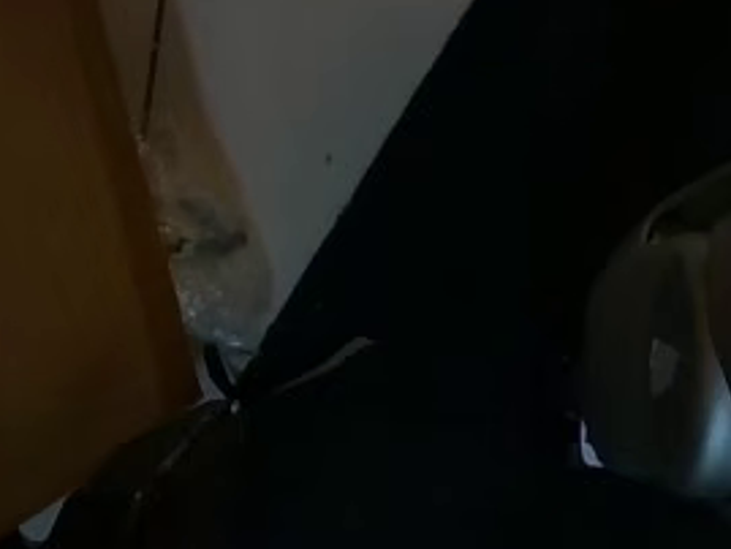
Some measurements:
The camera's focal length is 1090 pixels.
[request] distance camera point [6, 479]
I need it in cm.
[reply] 48.3 cm, roughly.
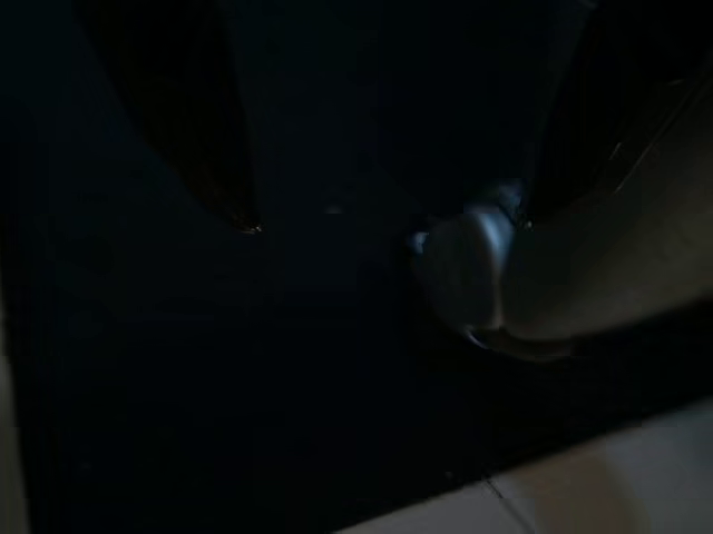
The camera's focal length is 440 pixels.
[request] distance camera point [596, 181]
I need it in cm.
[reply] 8.2 cm, roughly.
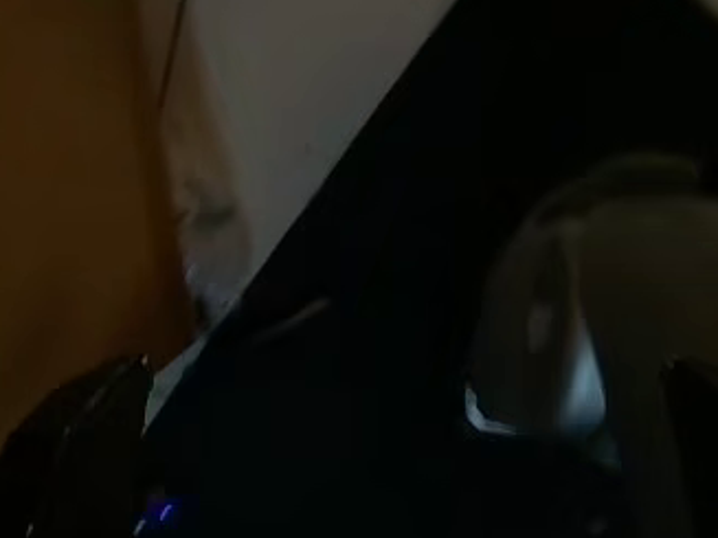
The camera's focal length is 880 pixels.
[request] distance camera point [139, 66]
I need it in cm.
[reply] 53.9 cm, roughly.
